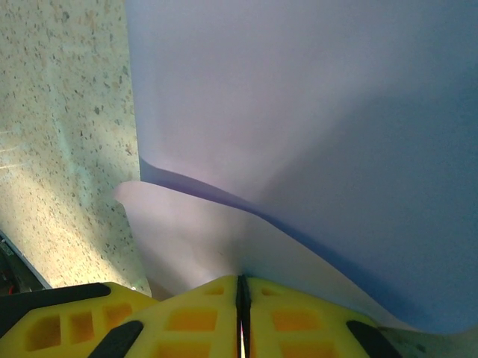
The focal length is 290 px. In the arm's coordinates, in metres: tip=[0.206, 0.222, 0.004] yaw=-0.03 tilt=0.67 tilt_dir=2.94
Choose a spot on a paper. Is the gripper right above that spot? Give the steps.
Paper: pixel (327, 113)
Going straight down, the gripper lands at: (245, 289)
Error right in the picture ≈ 0.022 m
Error up in the picture ≈ 0.057 m
Picture right, in the arm's axes = (cos(yaw), sin(yaw)) = (cos(-0.03), sin(-0.03)) = (1.000, -0.030)
Picture up, in the arm's axes = (-sin(yaw), cos(yaw)) = (0.030, 1.000)
Move = error right × picture right + error up × picture up = 0.022 × (1.000, -0.030) + 0.057 × (0.030, 1.000) = (0.024, 0.056) m
New position = tip + move = (0.206, 0.222) + (0.024, 0.056) = (0.230, 0.278) m
Distance to move = √(0.024² + 0.056²) = 0.061 m
Lined up (within 0.02 m)? 0.061 ≥ 0.02, so no
